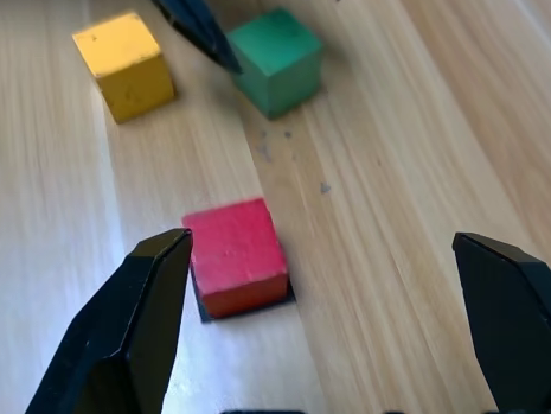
**Could you check which is nearer to the camera, the surface at (379,336) or the surface at (289,39)?**
The surface at (379,336)

**What depth does the camera see the surface at (391,325) at?**
0.233 meters

**How far does the camera sit from the surface at (19,363)?**
0.221 meters

**From where the camera sits, does the surface at (520,86) lie nearer than the surface at (439,286)? Answer yes or no.**
No

